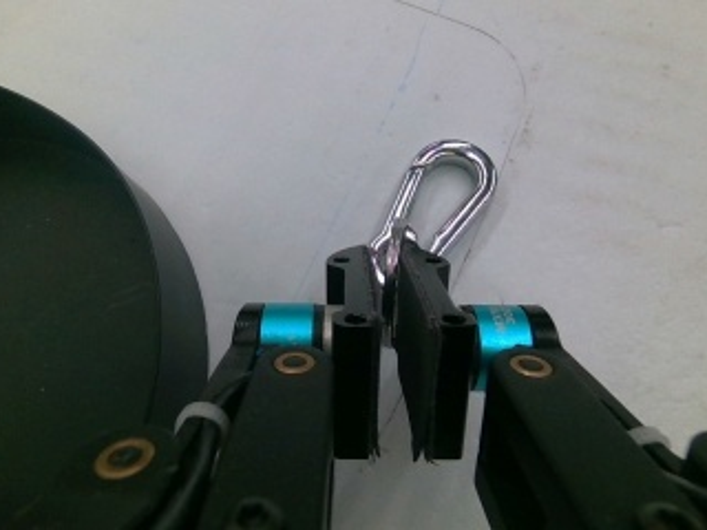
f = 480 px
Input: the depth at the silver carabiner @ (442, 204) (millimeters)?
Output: 132mm
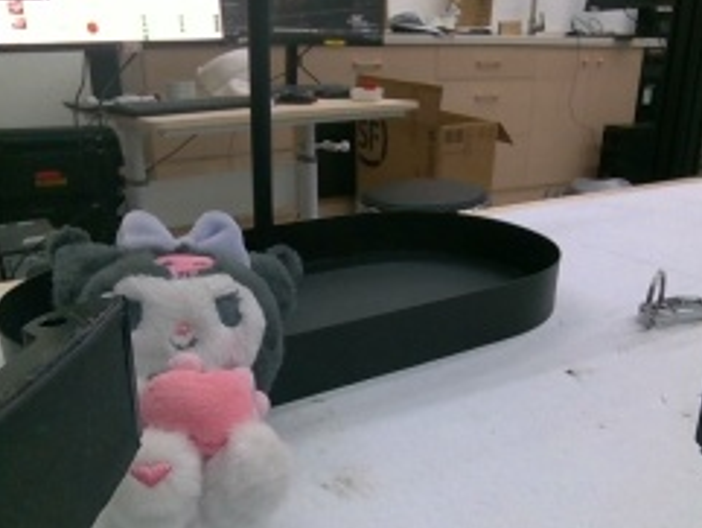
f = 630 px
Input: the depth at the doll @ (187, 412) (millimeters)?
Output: 153mm
